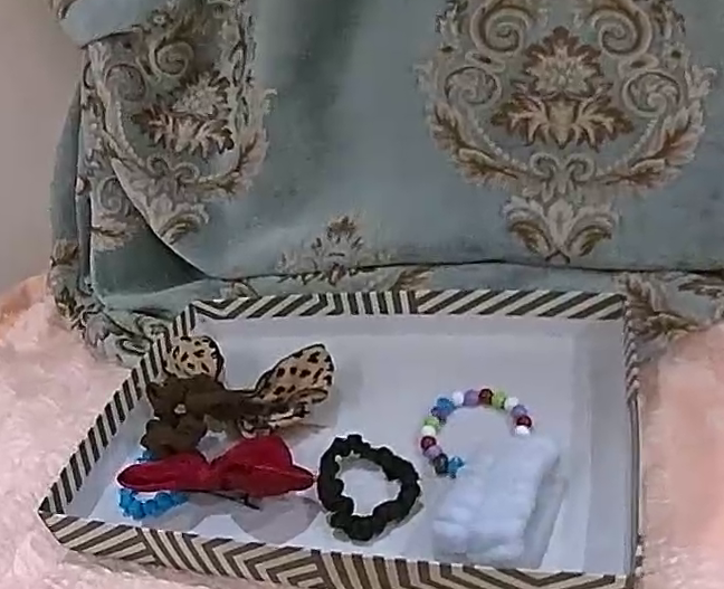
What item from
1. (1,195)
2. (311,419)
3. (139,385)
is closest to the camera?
(311,419)

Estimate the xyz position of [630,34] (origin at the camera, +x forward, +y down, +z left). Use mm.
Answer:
(444, -195, -191)

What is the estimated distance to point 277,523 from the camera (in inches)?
14.22

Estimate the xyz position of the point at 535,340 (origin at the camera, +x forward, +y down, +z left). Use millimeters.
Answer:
(459, 28, -118)

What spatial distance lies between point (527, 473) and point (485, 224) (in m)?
0.227

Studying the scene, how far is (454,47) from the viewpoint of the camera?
1.607ft

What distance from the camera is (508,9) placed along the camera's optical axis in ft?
1.559

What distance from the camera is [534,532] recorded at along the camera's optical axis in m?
0.298

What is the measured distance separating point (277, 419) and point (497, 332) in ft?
0.535

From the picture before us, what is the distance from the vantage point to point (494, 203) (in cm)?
49.0

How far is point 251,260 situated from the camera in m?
0.567

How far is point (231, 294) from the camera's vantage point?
1.899 feet

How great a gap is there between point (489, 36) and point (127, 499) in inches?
16.08

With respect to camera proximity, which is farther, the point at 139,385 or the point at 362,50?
the point at 362,50

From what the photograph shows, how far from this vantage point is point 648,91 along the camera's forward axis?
44.6 cm

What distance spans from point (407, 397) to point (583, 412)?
0.113m

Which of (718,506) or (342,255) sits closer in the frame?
(718,506)

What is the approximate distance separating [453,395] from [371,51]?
271 millimetres

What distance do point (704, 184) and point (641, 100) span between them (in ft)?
0.239

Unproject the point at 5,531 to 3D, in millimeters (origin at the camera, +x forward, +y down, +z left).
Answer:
(373, 142, 227)

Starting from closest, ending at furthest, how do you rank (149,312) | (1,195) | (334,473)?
(334,473) < (149,312) < (1,195)

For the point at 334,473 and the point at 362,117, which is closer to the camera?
the point at 334,473

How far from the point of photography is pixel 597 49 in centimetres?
45.4
